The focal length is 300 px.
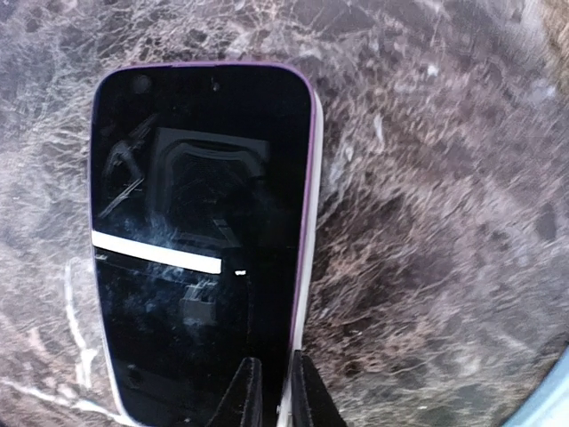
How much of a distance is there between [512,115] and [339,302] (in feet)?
0.322

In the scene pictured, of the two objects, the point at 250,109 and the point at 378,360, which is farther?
the point at 378,360

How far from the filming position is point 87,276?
0.368 feet

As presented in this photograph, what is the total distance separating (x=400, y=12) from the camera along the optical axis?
8.9 centimetres

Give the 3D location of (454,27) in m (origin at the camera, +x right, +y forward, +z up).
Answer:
(0.068, 0.087, 0.071)

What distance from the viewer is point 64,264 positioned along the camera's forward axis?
11.3 centimetres

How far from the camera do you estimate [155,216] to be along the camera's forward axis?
91 mm

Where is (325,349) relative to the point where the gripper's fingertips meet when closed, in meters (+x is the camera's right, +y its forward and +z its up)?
(0.018, 0.012, 0.002)

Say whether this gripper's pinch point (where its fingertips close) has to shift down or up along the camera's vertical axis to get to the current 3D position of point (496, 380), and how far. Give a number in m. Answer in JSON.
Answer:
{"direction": "down", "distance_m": 0.024}

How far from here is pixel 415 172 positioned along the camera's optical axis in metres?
0.095

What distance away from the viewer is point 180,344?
0.097 metres

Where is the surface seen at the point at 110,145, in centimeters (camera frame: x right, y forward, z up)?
(-5.4, 8.8, 2.3)

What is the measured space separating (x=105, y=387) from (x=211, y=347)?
3.12 inches

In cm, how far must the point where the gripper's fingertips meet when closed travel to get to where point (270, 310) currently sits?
2.2

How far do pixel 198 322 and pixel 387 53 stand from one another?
112mm

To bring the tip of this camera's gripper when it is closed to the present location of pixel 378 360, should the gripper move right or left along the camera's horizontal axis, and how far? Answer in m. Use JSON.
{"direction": "right", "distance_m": 0.039}

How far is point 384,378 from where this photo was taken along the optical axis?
0.105 m

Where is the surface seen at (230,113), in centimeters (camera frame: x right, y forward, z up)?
(-1.3, 8.3, 2.9)

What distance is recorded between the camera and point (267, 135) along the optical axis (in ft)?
0.274

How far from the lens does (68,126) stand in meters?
0.106

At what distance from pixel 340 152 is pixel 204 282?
61mm

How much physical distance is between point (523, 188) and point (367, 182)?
0.066m

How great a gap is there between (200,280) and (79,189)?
0.067 m
